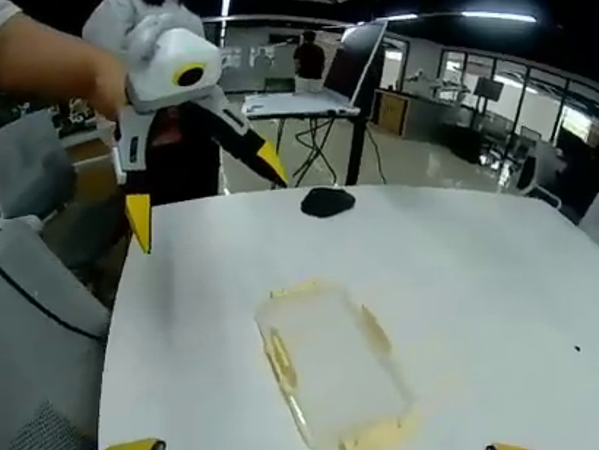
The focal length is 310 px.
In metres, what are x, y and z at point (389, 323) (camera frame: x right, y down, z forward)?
(0.099, 0.106, 0.314)

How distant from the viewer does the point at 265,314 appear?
318 mm

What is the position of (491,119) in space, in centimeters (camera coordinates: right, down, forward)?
(291.7, -186.5, 401.0)

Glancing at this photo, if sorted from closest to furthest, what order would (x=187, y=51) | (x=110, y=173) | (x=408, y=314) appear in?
(x=187, y=51)
(x=408, y=314)
(x=110, y=173)

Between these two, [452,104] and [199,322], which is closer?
[199,322]

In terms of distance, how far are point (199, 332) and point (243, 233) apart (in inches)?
7.66

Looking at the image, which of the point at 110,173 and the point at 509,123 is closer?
the point at 110,173

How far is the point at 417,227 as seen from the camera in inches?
20.20

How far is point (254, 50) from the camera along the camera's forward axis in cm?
486.5

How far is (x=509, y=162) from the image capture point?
3.790m

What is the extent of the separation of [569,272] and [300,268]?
1.794 ft

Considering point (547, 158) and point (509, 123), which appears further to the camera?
point (509, 123)

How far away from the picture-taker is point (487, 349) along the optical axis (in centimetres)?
28.1

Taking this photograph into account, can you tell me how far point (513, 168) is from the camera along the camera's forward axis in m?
3.690

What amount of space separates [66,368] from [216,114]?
0.287 metres

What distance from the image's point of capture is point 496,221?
58.7 centimetres

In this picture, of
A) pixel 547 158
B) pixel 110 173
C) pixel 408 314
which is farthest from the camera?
pixel 547 158

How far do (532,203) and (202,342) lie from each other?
0.963m

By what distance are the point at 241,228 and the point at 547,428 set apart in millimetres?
485

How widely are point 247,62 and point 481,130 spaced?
13.193ft

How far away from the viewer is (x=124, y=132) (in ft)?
0.745

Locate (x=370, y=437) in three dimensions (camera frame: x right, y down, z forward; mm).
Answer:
(57, 168, 199)

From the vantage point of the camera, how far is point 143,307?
0.318 metres
